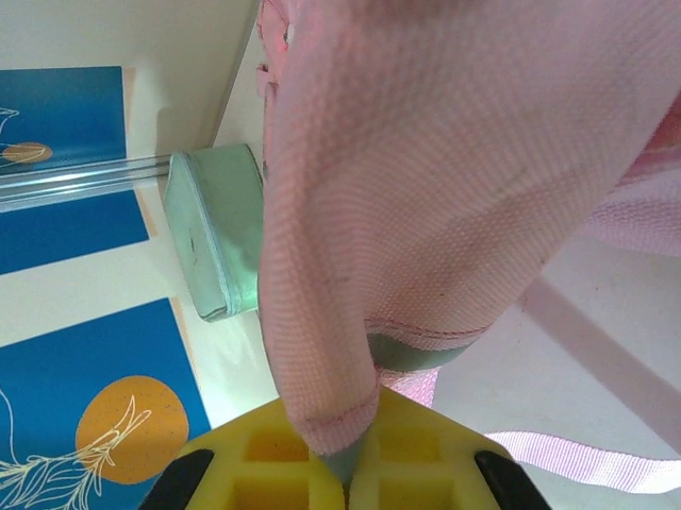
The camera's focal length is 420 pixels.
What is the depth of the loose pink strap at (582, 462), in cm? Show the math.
Real size ≈ 2.1 cm
Edges: (578, 483), (586, 445)
Size in the image = sqrt((586 - 578)^2 + (483 - 445)^2) = 39 px
Depth = focal length * real size / size in the image = 420 * 2.1 / 39 = 22.6 cm
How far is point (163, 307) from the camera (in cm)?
72.2
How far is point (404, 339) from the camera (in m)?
0.091
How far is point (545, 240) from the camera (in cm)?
8.0
